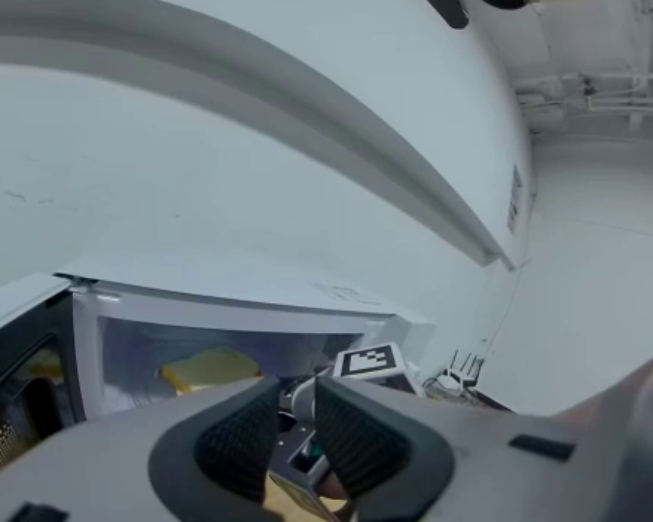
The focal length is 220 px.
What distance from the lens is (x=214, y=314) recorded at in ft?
0.550

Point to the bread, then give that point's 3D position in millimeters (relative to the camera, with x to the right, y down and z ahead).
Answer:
(208,368), at (-182, 170, 303)

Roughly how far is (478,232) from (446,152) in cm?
82.4

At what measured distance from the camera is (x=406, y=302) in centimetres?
119.0

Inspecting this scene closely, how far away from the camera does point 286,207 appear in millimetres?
700

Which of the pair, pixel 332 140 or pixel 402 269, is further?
pixel 402 269

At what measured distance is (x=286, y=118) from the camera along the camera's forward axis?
2.119 ft

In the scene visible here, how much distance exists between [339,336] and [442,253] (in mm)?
1242

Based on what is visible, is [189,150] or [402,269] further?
[402,269]

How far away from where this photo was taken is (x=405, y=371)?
18.1 cm

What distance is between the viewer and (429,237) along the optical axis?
3.968 ft

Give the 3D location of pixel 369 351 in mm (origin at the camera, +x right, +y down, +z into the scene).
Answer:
(48, 98, 232)

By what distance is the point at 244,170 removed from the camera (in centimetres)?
60.3

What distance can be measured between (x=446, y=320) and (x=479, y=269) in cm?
61.2

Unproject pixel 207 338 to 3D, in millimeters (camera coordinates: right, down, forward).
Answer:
(-244, 161, 410)

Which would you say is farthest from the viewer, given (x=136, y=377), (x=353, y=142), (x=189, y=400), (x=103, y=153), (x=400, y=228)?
(x=400, y=228)

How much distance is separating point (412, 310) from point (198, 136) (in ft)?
4.177

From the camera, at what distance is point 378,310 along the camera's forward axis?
296 mm
